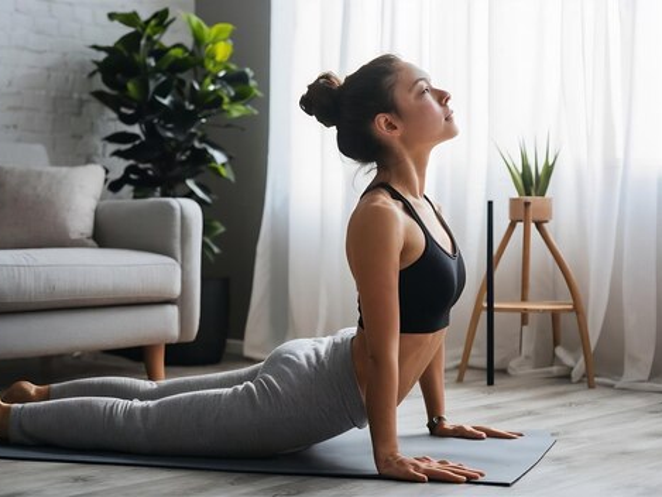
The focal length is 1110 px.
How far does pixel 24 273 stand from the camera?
3224 millimetres

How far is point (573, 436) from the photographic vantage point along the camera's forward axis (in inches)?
106

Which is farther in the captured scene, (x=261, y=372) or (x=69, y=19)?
(x=69, y=19)

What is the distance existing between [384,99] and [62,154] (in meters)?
2.73

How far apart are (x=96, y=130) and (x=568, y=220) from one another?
2.08 m

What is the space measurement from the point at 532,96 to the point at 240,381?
1974 mm

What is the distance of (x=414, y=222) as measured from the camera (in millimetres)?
2170

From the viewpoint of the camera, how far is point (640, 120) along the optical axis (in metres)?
3.61

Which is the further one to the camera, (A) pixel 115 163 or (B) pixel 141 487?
(A) pixel 115 163

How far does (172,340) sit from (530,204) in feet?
4.16

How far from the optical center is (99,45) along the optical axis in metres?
4.51

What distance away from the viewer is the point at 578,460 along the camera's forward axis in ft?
7.85

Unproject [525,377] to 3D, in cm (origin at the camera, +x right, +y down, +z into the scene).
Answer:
(67, 44, 382)

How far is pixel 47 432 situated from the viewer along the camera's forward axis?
239 cm

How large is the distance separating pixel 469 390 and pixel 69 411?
1552 millimetres

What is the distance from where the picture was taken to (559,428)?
2.82 metres

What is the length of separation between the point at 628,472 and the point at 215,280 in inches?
91.7

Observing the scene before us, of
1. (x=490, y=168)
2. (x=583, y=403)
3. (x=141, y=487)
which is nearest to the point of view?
(x=141, y=487)

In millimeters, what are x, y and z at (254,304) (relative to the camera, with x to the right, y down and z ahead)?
(-321, 235, 4658)

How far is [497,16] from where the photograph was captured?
3.97 meters

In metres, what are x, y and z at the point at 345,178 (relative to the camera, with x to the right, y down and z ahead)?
(0.06, -0.28, 4.39)

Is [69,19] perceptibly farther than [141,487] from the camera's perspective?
Yes

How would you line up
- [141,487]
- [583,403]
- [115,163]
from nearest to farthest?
[141,487] → [583,403] → [115,163]
